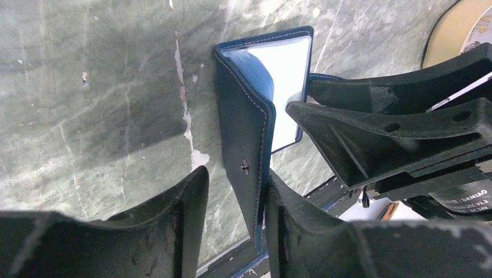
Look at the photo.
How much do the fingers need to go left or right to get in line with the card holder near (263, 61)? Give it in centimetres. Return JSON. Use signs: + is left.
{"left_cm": -1.8}
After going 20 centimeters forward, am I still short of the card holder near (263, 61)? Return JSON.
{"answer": false}
